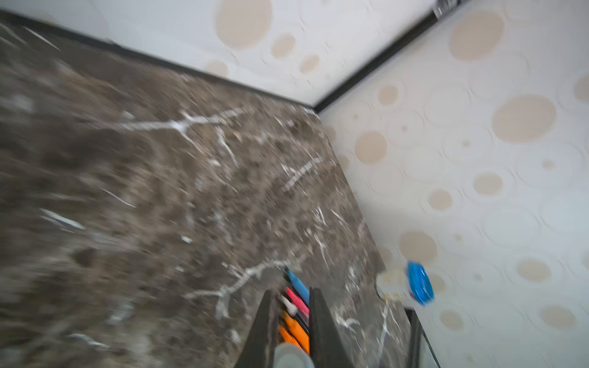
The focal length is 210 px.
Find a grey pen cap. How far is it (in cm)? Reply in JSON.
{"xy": [291, 356], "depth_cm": 6.2}
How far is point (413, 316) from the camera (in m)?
0.66
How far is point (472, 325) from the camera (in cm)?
60.6
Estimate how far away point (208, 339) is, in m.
0.22
